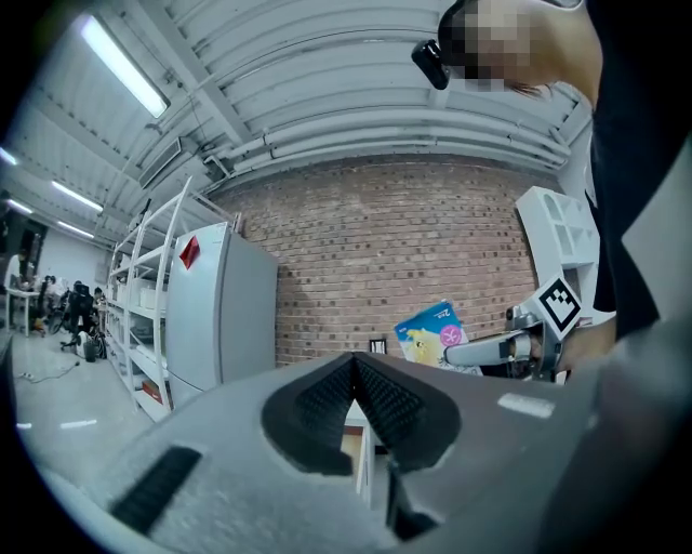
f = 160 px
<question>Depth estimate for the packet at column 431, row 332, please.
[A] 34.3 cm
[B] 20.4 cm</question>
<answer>[B] 20.4 cm</answer>
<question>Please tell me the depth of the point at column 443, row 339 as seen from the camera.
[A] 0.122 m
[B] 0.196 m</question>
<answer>[B] 0.196 m</answer>
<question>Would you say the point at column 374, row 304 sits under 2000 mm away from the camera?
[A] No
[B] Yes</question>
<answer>[B] Yes</answer>
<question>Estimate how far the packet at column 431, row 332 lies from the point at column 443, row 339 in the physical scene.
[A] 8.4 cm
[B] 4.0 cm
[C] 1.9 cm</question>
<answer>[C] 1.9 cm</answer>
